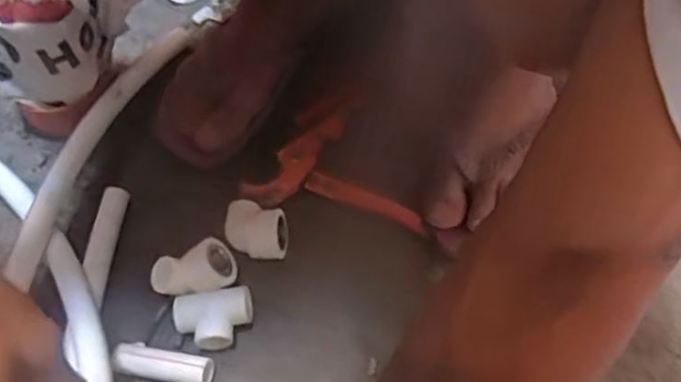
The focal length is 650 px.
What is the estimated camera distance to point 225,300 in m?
0.478

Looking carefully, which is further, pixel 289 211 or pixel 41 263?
pixel 289 211

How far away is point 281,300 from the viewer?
506 millimetres

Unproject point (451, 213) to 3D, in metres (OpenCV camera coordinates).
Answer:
(0.087, 0.018, 0.518)

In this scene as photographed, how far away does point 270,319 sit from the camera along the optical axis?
0.497 metres

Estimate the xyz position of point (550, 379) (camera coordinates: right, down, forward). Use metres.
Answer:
(0.078, 0.070, 0.246)

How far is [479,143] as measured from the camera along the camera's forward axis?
0.533 metres

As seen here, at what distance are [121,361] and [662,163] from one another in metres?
0.401

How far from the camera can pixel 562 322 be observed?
0.798ft

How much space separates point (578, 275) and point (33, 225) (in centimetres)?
41.5

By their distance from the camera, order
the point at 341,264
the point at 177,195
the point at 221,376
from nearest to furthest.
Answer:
1. the point at 221,376
2. the point at 341,264
3. the point at 177,195

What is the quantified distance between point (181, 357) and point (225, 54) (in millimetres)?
295

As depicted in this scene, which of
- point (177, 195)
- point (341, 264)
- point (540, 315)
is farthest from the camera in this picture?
point (177, 195)

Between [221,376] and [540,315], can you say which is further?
[221,376]

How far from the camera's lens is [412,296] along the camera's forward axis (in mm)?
503

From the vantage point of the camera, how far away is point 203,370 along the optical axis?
18.17 inches

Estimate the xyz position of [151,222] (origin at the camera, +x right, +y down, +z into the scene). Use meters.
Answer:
(-0.162, 0.027, 0.560)

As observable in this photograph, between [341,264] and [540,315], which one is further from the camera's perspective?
[341,264]

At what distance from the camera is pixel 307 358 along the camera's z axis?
485 millimetres

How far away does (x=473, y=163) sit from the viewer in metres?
0.529

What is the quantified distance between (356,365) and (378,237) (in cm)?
10.3

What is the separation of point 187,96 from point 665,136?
0.481m

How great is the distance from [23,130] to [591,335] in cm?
59.0
